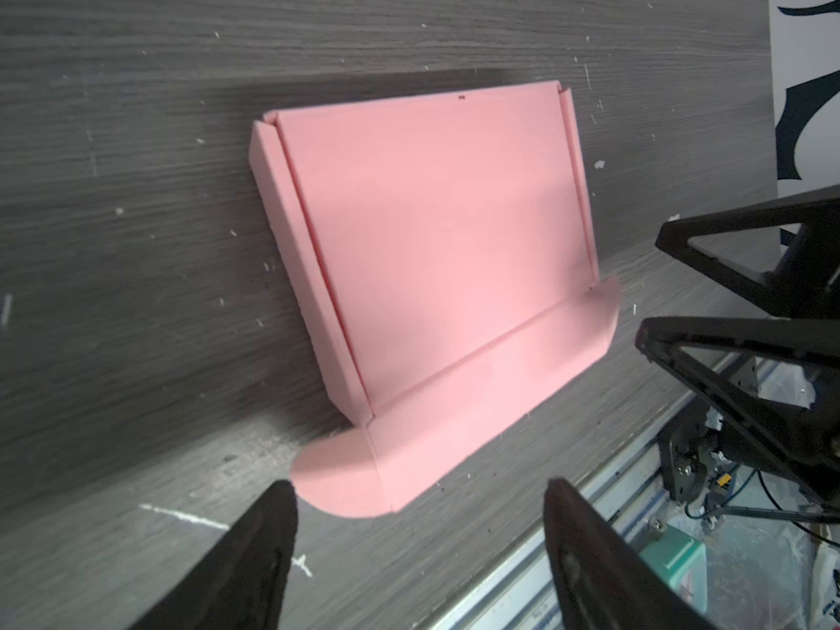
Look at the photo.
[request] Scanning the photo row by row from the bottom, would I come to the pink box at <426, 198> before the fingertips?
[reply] no
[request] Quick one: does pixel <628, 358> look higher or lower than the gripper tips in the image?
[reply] higher
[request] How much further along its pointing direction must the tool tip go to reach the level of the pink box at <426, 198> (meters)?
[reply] 0.072
